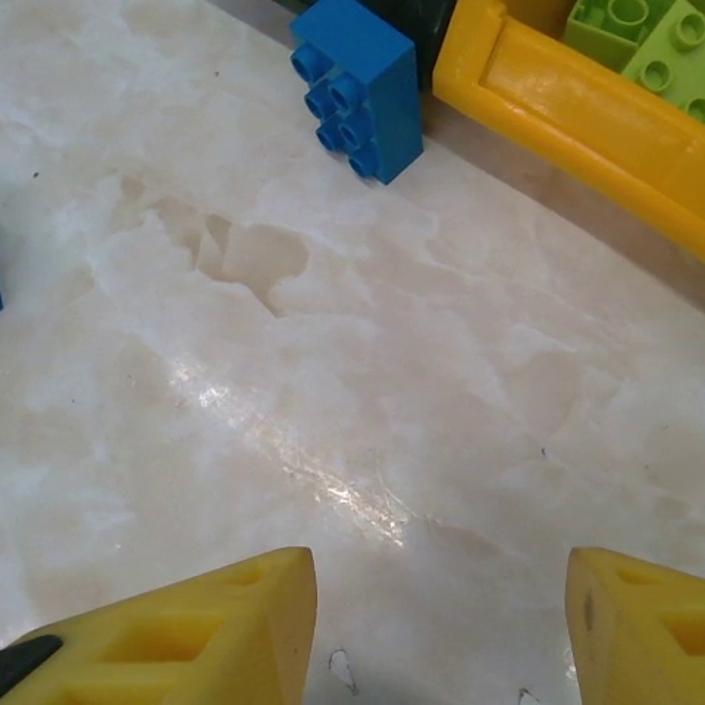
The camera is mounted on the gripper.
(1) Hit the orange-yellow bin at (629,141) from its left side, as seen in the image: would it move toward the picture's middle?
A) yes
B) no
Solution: B)
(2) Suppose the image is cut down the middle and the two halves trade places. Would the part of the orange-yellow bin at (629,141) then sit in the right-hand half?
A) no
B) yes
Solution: A)
